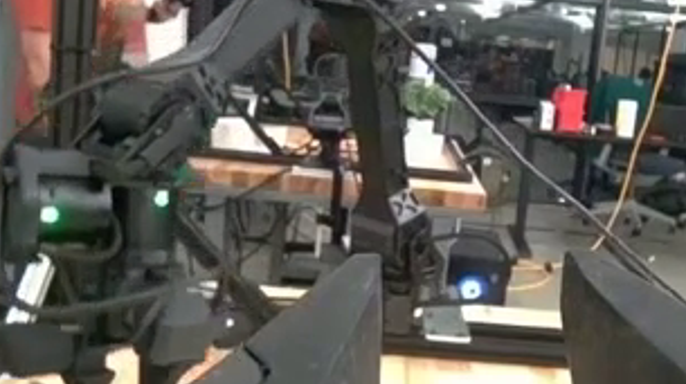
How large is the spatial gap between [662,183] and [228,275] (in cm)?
469.7

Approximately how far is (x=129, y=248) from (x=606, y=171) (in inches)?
178.76

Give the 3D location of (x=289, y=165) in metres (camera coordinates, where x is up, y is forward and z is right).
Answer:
(0.071, 1.908, -0.132)

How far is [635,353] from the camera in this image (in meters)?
0.078

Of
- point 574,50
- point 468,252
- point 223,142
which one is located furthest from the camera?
point 574,50

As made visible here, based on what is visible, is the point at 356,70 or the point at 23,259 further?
the point at 356,70

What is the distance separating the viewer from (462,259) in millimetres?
2523

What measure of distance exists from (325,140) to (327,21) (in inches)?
45.01

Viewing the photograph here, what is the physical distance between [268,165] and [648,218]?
390.0 centimetres

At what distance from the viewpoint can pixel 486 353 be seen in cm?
80.6

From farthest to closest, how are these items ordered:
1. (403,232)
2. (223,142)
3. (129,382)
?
(223,142)
(403,232)
(129,382)

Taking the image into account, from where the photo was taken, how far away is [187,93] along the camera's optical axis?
0.550 m

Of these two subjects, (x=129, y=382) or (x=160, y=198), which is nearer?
(x=160, y=198)

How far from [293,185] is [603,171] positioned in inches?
134.74

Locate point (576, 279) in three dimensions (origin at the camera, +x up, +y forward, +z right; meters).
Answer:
(-0.012, 0.098, 0.032)

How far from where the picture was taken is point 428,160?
2.099 m

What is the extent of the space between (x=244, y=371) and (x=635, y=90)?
15.170ft

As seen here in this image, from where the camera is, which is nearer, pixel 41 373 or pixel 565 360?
pixel 41 373

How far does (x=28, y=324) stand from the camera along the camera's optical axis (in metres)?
0.519

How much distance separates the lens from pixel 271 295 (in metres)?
0.914

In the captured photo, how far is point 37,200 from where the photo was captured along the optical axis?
497 mm

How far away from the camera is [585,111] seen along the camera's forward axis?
442.5 cm

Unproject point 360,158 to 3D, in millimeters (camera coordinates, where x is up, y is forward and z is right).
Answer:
(36, 765, 21)
